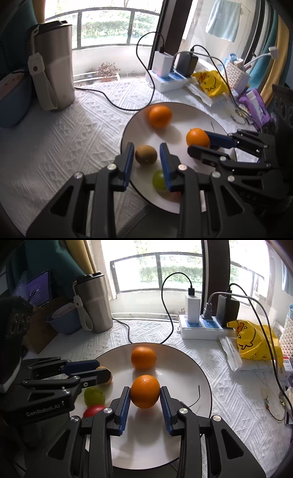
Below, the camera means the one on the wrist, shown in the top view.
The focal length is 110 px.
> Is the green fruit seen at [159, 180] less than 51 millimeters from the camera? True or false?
False.
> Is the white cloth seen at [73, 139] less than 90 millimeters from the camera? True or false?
False.
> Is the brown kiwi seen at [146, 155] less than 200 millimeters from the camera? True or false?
True.
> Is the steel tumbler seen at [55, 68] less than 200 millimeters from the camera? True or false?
True.
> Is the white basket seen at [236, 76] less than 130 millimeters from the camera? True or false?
False.
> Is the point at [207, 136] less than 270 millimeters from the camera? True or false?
True.
